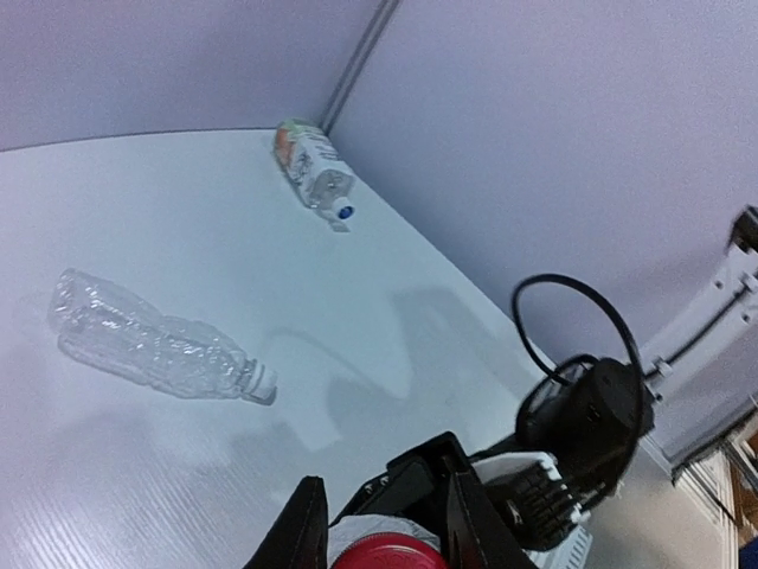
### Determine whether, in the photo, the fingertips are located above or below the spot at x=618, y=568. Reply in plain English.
In the photo, the fingertips are above the spot at x=618, y=568.

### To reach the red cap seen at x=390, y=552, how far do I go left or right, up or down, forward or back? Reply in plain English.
Travel 0 cm to the right, 0 cm down and 2 cm back.

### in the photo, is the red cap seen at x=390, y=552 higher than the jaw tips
No.

